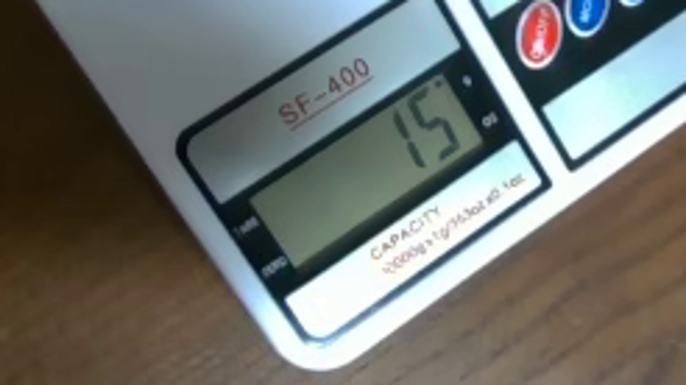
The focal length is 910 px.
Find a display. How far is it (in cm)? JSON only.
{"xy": [411, 140], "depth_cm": 20.4}
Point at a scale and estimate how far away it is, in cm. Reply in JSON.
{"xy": [400, 6], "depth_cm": 20.0}
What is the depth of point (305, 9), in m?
0.195
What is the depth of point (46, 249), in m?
0.203
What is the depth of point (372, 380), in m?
0.218
